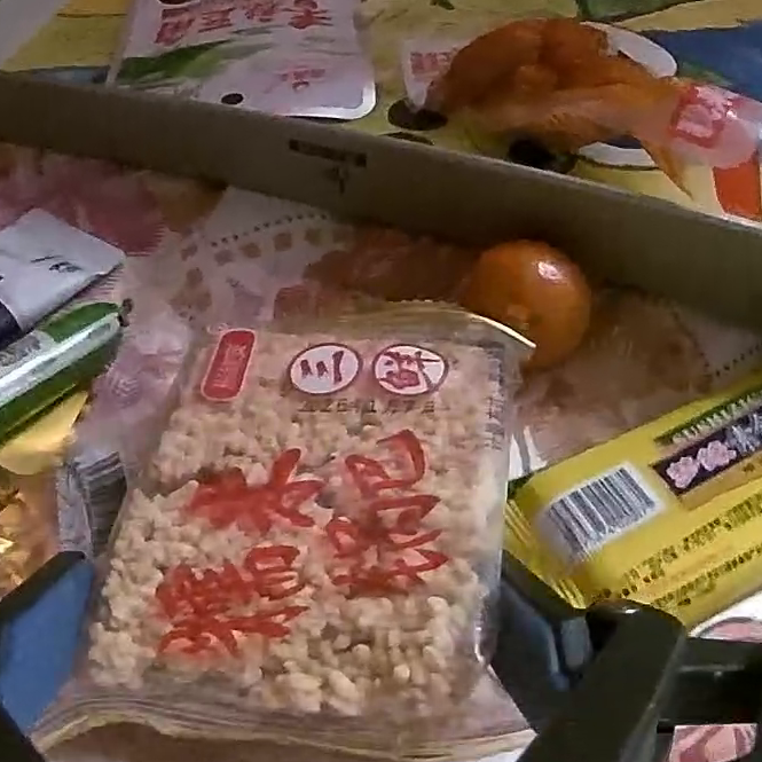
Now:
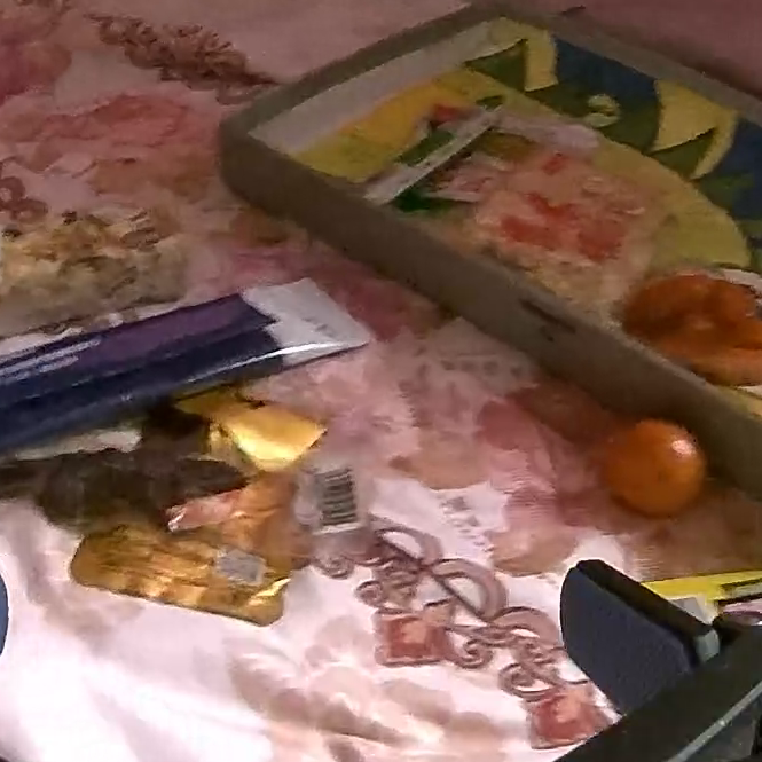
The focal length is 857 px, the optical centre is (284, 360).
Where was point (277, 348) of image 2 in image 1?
[7, 312]
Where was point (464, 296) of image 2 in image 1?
[227, 160]
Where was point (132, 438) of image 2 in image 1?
out of view
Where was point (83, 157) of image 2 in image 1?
out of view
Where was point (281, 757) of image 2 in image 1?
out of view
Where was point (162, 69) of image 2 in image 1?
out of view
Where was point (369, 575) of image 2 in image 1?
hidden
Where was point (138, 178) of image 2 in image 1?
out of view
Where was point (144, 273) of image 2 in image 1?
out of view
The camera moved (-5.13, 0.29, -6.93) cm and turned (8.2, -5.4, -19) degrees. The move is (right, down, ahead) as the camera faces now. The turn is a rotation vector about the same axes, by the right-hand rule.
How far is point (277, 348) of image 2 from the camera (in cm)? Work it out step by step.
Match in image 1: (7, 312)
Lens distortion: too large to triangulate
Estimated depth ≈ 30.7 cm
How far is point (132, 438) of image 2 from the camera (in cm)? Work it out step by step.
Match in image 1: out of view, so can't triangulate
Estimated depth ≈ 27.8 cm
